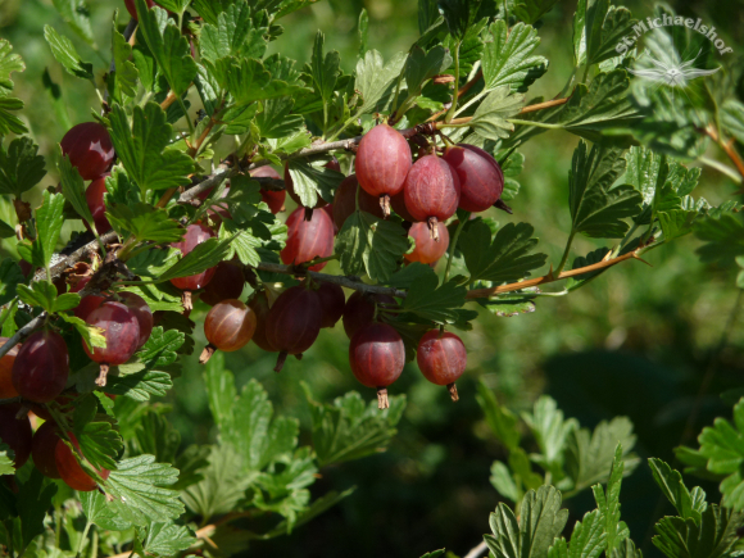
> Okay, the green leaf at column 612, row 504 versus the point at column 380, row 425: which one's closer to the camera?
The green leaf at column 612, row 504.
> Need depth of the branch at column 549, row 277 from the camera.
311 millimetres.
> The point at column 329, row 444 further away than the point at column 712, row 86?
Yes.
> Camera-to-ripe gooseberry at column 382, row 163 range?
279 millimetres.
> Find out if the point at column 248, row 37 is farther than 500 millimetres from the camera
No.
